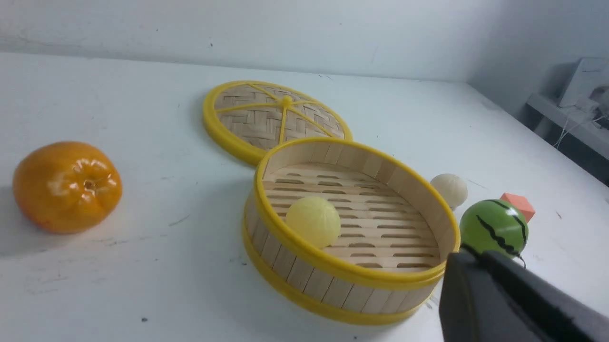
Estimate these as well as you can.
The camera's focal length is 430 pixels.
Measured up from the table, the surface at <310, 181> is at 3.2 centimetres.
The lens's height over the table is 30.7 centimetres.
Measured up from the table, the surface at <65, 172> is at 6.8 centimetres.
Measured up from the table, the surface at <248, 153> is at 1.6 centimetres.
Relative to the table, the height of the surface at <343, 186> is 3.2 centimetres.
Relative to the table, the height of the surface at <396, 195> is 3.3 centimetres.
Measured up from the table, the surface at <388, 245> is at 3.2 centimetres.
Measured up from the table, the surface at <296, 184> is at 3.3 centimetres.
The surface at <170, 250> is 0.0 centimetres above the table.
